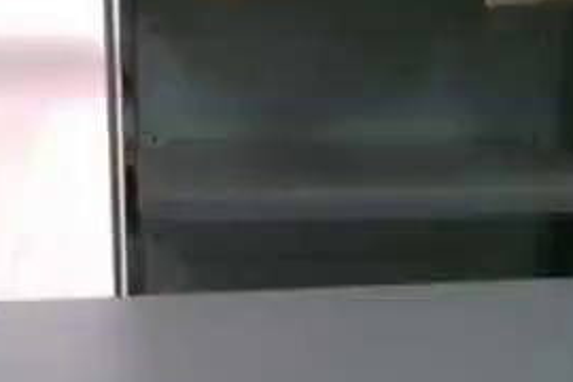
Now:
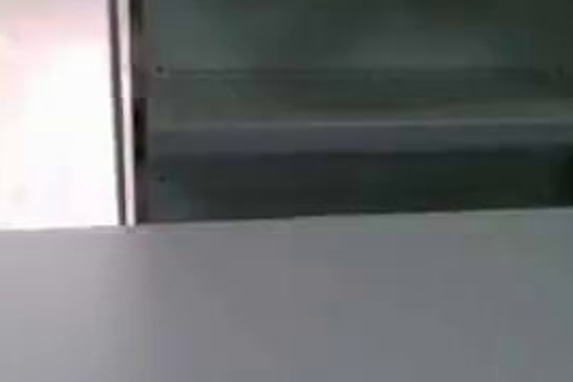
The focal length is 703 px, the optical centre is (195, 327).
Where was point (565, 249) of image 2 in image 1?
[498, 319]
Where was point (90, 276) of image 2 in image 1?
[73, 344]
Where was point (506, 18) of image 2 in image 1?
[482, 91]
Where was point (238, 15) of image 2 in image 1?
[229, 89]
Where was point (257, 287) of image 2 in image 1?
[220, 354]
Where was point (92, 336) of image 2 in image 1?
out of view
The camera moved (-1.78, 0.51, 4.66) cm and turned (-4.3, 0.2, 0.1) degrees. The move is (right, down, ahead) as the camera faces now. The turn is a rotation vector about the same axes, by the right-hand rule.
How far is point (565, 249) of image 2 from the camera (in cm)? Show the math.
In image 1: (498, 319)
Lens distortion: small
With the camera's turn undone = (498, 319) rotated by (4.3, -0.2, -0.1) degrees = (496, 266)
Disparity in x = 496 - 565 = -69 px
Pixels from centre = 496 - 195 = 301 px
Depth = (focal length · move right - pixels from centre · move ahead) / disparity = (703 · (-1.78) - 301 · 4.66) / (-69) = (-1251.34 - 1402.66) / (-69) = -2654 / (-69) = 38.5 cm
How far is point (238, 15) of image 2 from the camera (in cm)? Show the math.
In image 1: (229, 89)
Lens distortion: small
With the camera's turn undone = (229, 89) rotated by (4.3, -0.2, -0.1) degrees = (227, 29)
Disparity in y = 29 - 15 = 14 px
Pixels from centre = 29 - 327 = -298 px
Depth = (focal length · move down - pixels from centre · move ahead) / disparity = (703 · 0.51 - (-298) · 4.66) / 14 = (358.53 - (-1388.68)) / 14 = 1747.21 / 14 = 124.8 cm
